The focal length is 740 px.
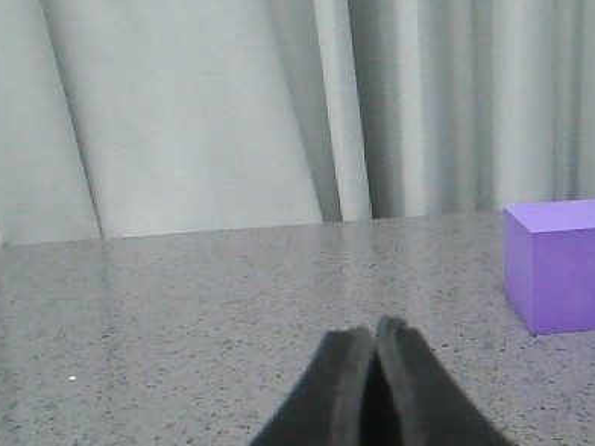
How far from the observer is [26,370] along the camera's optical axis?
431 millimetres

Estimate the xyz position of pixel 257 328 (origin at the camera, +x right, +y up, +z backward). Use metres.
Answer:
(-0.024, -0.063, -0.454)

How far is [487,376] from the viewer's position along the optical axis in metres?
0.364

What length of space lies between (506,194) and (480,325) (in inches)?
10.61

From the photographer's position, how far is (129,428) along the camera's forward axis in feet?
1.170

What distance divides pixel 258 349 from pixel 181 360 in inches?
1.67

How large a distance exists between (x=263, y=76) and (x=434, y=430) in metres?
0.582

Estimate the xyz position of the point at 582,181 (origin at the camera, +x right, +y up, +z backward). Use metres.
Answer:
(0.270, 0.040, -0.687)

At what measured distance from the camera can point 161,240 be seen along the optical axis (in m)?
0.666

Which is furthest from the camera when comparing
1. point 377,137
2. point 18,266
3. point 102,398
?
point 377,137

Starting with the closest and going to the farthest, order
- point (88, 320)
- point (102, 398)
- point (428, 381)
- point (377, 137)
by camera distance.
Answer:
point (428, 381) → point (102, 398) → point (88, 320) → point (377, 137)

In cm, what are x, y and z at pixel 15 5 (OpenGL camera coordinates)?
(-22.6, 17.7, -62.9)

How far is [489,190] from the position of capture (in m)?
0.685

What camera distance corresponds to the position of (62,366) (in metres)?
0.433

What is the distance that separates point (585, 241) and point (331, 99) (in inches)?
12.45

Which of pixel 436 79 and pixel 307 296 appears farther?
pixel 436 79

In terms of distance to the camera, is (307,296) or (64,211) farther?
(64,211)

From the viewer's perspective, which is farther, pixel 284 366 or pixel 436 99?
pixel 436 99

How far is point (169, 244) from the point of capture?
0.653 meters

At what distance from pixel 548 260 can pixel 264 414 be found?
0.558 ft

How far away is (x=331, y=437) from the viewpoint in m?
0.083

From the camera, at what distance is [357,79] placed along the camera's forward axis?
66.4cm

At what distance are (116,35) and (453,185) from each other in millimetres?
327
